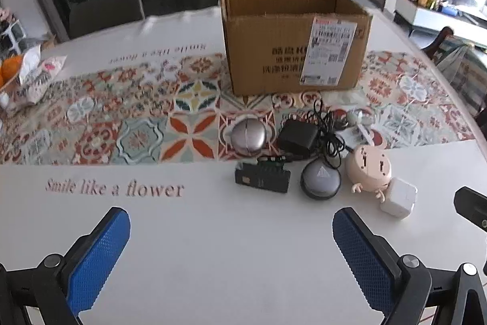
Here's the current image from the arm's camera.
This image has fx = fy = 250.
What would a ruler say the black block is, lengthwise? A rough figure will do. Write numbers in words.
Three inches.
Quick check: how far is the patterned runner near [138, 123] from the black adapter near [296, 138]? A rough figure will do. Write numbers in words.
Eleven inches.
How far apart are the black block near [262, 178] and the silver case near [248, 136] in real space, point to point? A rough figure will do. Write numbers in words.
Three inches.
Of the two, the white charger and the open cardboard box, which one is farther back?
The open cardboard box.
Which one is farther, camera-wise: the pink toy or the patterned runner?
The patterned runner.
